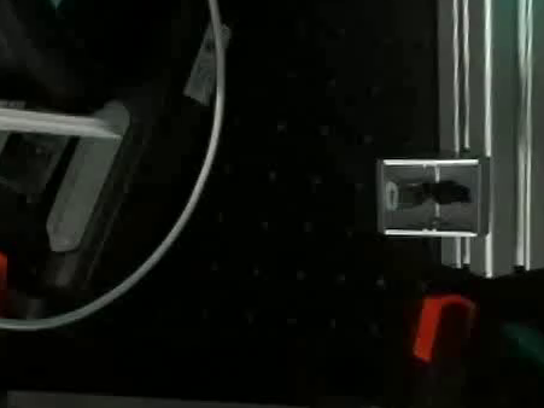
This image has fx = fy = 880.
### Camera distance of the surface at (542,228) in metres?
0.499 meters

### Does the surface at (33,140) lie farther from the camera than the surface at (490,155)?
no

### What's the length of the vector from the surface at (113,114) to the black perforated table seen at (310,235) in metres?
0.139 meters

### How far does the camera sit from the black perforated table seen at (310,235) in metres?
0.490 meters

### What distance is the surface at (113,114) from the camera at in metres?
0.404 meters

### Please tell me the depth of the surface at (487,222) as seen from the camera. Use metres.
0.486 meters

